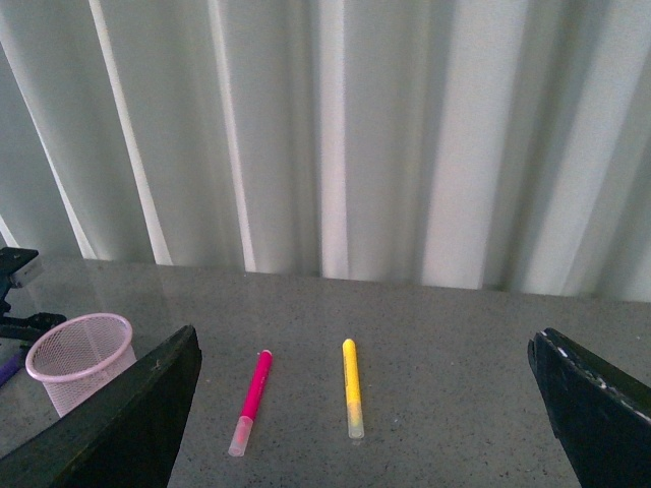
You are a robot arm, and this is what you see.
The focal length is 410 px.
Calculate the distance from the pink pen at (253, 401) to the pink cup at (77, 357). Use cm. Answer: 18.4 cm
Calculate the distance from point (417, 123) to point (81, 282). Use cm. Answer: 58.5 cm
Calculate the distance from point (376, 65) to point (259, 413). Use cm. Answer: 43.1 cm
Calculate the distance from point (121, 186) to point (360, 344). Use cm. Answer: 48.6 cm
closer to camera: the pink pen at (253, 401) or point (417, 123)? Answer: the pink pen at (253, 401)
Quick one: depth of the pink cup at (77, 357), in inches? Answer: 16.0 in
